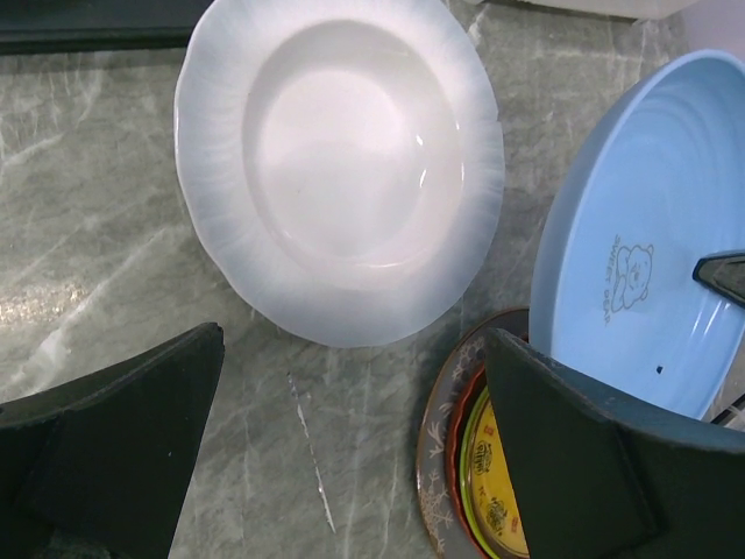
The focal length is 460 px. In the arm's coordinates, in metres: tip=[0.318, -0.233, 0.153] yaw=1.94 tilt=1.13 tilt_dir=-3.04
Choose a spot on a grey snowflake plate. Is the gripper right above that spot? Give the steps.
Grey snowflake plate: pixel (448, 535)
Going straight down, the gripper lands at: (246, 347)
Gap right in the picture ≈ 0.136 m
Gap up in the picture ≈ -0.119 m
Picture right, in the arm's axes = (cos(yaw), sin(yaw)) = (cos(1.94), sin(1.94)) = (-0.361, 0.933)
Picture up, in the arm's axes = (-sin(yaw), cos(yaw)) = (-0.933, -0.361)
Move = gap right × picture right + gap up × picture up = 0.136 × (-0.361, 0.933) + (-0.119) × (-0.933, -0.361) = (0.062, 0.170) m
Target = tip + move = (0.318, -0.233) + (0.062, 0.170) = (0.380, -0.063) m
Distance to move = √(0.062² + 0.170²) = 0.181 m
Lined up (within 0.02 m)? 0.181 ≥ 0.02, so no
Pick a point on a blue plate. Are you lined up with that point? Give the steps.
Blue plate: pixel (650, 200)
Going straight down, the gripper lands at: (246, 347)
Gap right in the picture ≈ 0.156 m
Gap up in the picture ≈ 0.073 m
Picture right, in the arm's axes = (cos(yaw), sin(yaw)) = (cos(1.94), sin(1.94)) = (-0.361, 0.933)
Picture up, in the arm's axes = (-sin(yaw), cos(yaw)) = (-0.933, -0.361)
Move = gap right × picture right + gap up × picture up = 0.156 × (-0.361, 0.933) + 0.073 × (-0.933, -0.361) = (-0.124, 0.119) m
Target = tip + move = (0.318, -0.233) + (-0.124, 0.119) = (0.194, -0.114) m
Distance to move = √((-0.124)² + 0.119²) = 0.172 m
Lined up (within 0.02 m)? 0.172 ≥ 0.02, so no
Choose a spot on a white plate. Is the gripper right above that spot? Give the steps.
White plate: pixel (340, 154)
Going straight down, the gripper lands at: (246, 347)
Gap right in the picture ≈ 0.039 m
Gap up in the picture ≈ 0.115 m
Picture right, in the arm's axes = (cos(yaw), sin(yaw)) = (cos(1.94), sin(1.94)) = (-0.361, 0.933)
Picture up, in the arm's axes = (-sin(yaw), cos(yaw)) = (-0.933, -0.361)
Move = gap right × picture right + gap up × picture up = 0.039 × (-0.361, 0.933) + 0.115 × (-0.933, -0.361) = (-0.121, -0.005) m
Target = tip + move = (0.318, -0.233) + (-0.121, -0.005) = (0.197, -0.238) m
Distance to move = √((-0.121)² + (-0.005)²) = 0.121 m
Lined up (within 0.02 m)? 0.121 ≥ 0.02, so no
